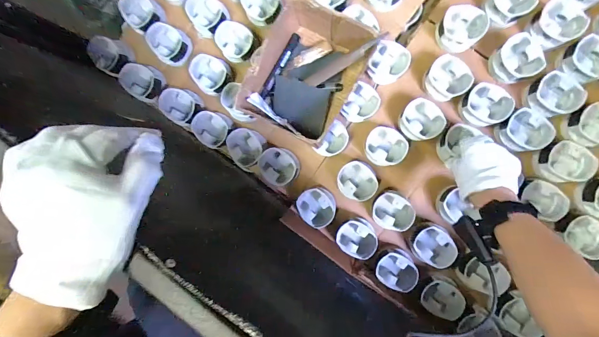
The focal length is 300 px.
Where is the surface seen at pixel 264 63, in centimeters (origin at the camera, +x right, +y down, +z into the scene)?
(-6.0, -17.9, 51.0)

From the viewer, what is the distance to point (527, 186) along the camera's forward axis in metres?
0.527

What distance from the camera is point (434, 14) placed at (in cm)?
59.8

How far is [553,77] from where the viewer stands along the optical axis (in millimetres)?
527

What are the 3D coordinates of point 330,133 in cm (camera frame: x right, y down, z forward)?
(5.9, -6.8, 57.9)

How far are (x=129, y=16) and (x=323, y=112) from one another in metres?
0.455

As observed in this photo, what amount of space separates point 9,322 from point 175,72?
623mm

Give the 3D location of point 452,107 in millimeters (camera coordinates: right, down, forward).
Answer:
(303, -121, 587)

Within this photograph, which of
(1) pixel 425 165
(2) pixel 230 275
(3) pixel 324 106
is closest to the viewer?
(2) pixel 230 275

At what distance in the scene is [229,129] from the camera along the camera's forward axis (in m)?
0.604

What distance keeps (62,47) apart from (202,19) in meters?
0.273

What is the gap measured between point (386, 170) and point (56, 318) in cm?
53.3

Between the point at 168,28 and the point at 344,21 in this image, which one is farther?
the point at 168,28

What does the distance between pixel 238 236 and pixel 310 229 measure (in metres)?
0.171

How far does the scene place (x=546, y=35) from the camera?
0.522m

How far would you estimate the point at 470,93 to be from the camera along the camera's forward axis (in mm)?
566

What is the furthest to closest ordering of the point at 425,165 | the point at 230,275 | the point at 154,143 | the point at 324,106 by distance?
the point at 425,165 > the point at 324,106 > the point at 230,275 > the point at 154,143

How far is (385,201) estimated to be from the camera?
1.949ft

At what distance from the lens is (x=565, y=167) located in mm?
528

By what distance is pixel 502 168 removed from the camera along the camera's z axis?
447mm

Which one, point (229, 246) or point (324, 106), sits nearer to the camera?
point (229, 246)

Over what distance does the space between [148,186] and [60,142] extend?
0.226ft

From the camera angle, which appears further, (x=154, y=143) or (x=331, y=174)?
(x=331, y=174)
